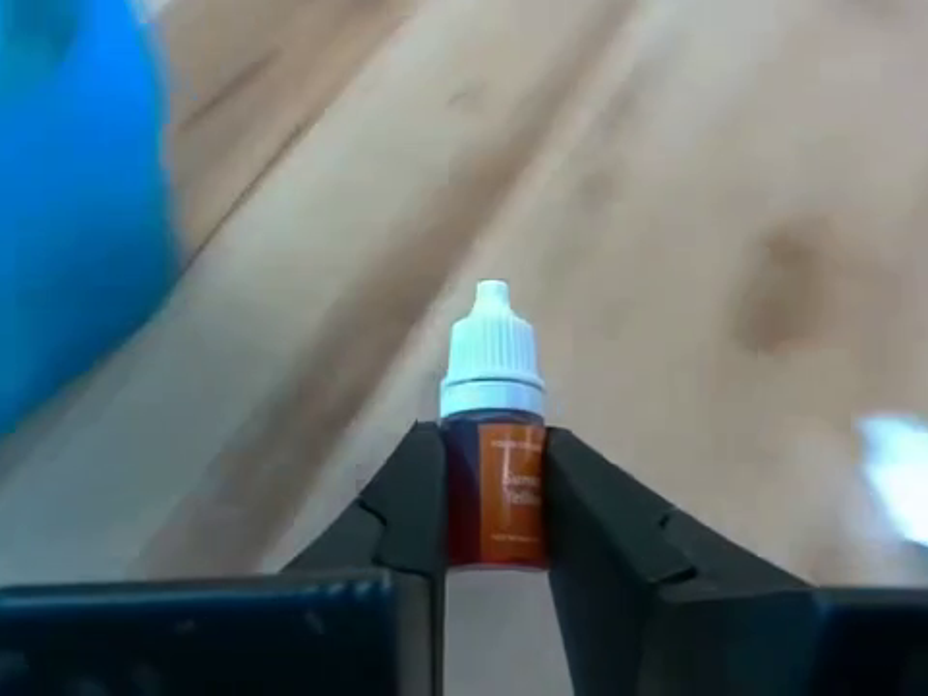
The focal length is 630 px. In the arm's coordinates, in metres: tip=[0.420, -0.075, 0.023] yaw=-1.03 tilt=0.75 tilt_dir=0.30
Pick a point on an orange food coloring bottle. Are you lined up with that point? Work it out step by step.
Orange food coloring bottle: pixel (495, 464)
Going straight down, the gripper lands at: (491, 475)
Gap right in the image ≈ -0.007 m
Gap up in the image ≈ -0.004 m
Image right, in the arm's axes = (cos(yaw), sin(yaw)) = (cos(-1.03), sin(-1.03)) = (0.515, -0.857)
Image up, in the arm's axes = (-sin(yaw), cos(yaw)) = (0.857, 0.515)
Move = gap right · image right + gap up · image up = -0.007 · (0.515, -0.857) + (-0.004) · (0.857, 0.515) = (-0.007, 0.004) m
Goal = tip + move = (0.420, -0.075) + (-0.007, 0.004) = (0.413, -0.071) m
Distance to move = √((-0.007)² + 0.004²) = 0.008 m
Lined up (within 0.02 m)? 0.008 < 0.02, so yes
